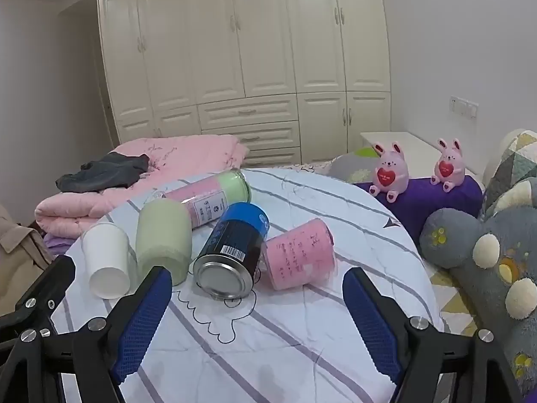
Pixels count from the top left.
<question>Confirm or deny: the pink cup at pixel (299, 257) is wider than 0.04 m. Return JSON.</question>
<answer>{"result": true}</answer>
<question>How far should the jaws open to grab the blue can at pixel (226, 270)? Report lengths in m. Return JSON.</question>
<answer>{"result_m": 0.060}</answer>
<question>Okay, the pink cup at pixel (299, 257) versus the pink blanket at pixel (64, 214): which one's closer to the camera? Return JSON.</question>
<answer>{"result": "pink cup"}</answer>
